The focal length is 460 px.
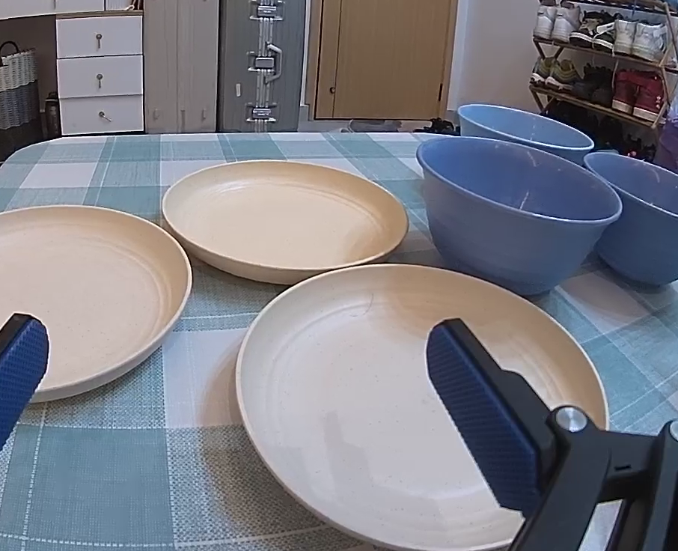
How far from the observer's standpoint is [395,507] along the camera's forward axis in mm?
215

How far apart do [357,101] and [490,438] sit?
3.450m

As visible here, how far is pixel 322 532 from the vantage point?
8.25 inches

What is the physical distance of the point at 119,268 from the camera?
0.358 meters

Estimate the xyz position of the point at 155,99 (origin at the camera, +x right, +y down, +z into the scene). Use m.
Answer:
(-0.940, -0.905, 2.104)

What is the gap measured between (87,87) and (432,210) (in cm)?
222.4

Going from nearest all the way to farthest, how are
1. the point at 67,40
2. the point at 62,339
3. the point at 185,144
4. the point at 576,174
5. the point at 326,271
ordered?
the point at 62,339 < the point at 326,271 < the point at 576,174 < the point at 185,144 < the point at 67,40

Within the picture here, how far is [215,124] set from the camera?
2.300 m

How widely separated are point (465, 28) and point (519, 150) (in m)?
3.379

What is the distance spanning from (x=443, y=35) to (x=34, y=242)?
3.595 metres

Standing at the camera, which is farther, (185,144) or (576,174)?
(185,144)

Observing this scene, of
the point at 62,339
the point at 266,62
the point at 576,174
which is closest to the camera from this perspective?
the point at 62,339

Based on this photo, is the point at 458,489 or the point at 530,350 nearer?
the point at 458,489

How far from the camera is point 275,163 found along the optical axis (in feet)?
1.809

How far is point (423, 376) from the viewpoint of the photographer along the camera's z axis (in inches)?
12.06

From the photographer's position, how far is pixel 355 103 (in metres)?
3.279

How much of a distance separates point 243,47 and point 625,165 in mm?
2078

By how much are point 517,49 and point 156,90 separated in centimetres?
240.0

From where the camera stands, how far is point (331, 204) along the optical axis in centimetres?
52.6

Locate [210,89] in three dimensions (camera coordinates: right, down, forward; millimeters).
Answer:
(-656, -967, 2180)

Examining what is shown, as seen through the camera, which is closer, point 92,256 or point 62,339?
point 62,339

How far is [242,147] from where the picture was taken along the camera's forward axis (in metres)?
0.698

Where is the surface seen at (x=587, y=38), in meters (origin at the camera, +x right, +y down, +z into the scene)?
(1.302, -1.049, 1.802)
